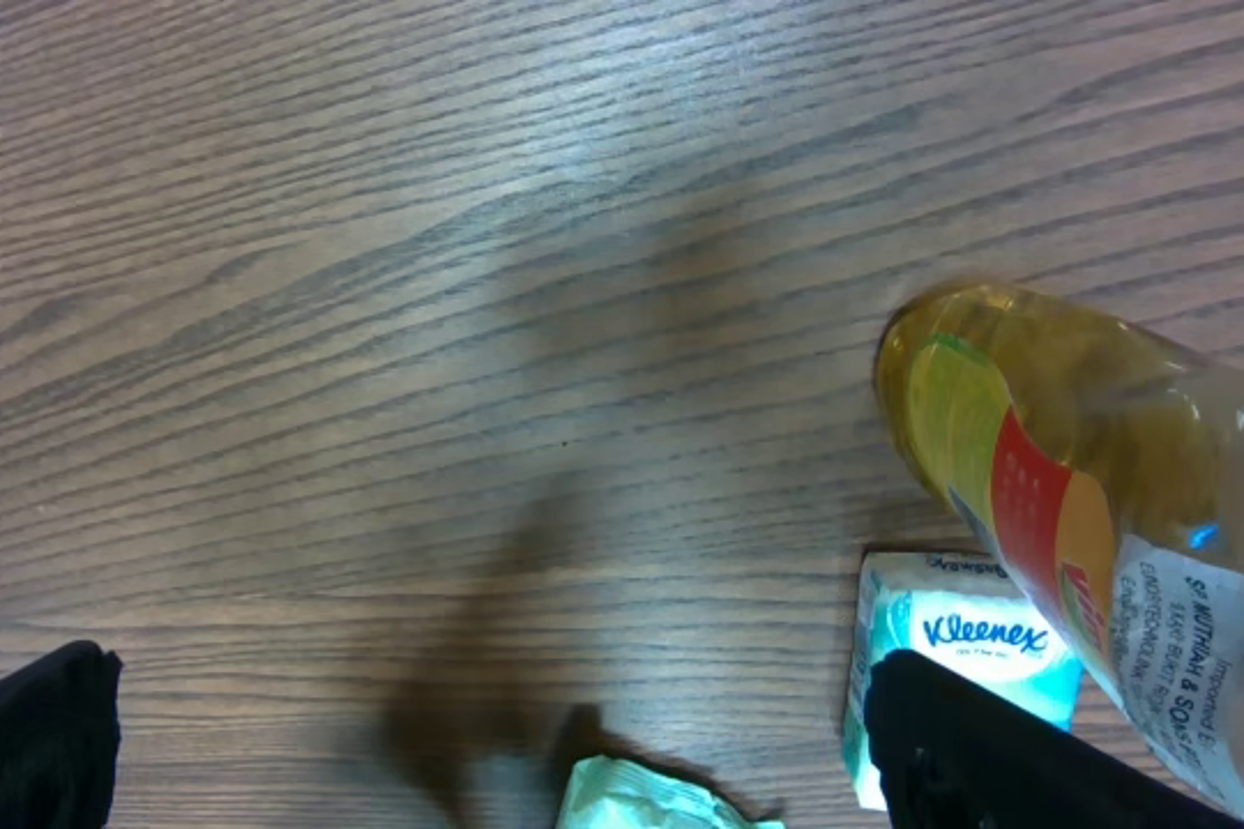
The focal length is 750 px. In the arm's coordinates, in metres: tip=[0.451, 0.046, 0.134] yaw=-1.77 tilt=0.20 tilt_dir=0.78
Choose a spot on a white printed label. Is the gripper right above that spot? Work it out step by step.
White printed label: at (1180, 620)
Where the gripper would land: (593, 386)
Error right in the picture ~ 0.082 m
Error up in the picture ~ 0.010 m (as if seen from straight overhead; perspective puts the point's pixel below the landing spot)
Picture right, in the arm's axes = (cos(yaw), sin(yaw)) = (cos(-1.77), sin(-1.77)) = (-0.198, -0.980)
Picture up, in the arm's axes = (-sin(yaw), cos(yaw)) = (0.980, -0.198)
Move = error right * picture right + error up * picture up = 0.082 * (-0.198, -0.980) + 0.010 * (0.980, -0.198) = (-0.006, -0.082) m
New position = tip + move = (0.451, 0.046) + (-0.006, -0.082) = (0.445, -0.036) m
Length of the move = sqrt((-0.006)**2 + (-0.082)**2) = 0.082 m
Lined up (within 0.02 m)? 0.082 >= 0.02, so no
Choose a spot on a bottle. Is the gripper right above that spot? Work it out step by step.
Bottle: at (1074, 427)
Where the gripper would land: (593, 386)
Error right in the picture ~ 0.083 m
Error up in the picture ~ 0.024 m (as if seen from straight overhead; perspective puts the point's pixel below the landing spot)
Picture right, in the arm's axes = (cos(yaw), sin(yaw)) = (cos(-1.77), sin(-1.77)) = (-0.198, -0.980)
Picture up, in the arm's axes = (-sin(yaw), cos(yaw)) = (0.980, -0.198)
Move = error right * picture right + error up * picture up = 0.083 * (-0.198, -0.980) + 0.024 * (0.980, -0.198) = (0.007, -0.086) m
New position = tip + move = (0.451, 0.046) + (0.007, -0.086) = (0.458, -0.040) m
Length of the move = sqrt(0.007**2 + (-0.086)**2) = 0.086 m
Lined up (within 0.02 m)? 0.086 >= 0.02, so no
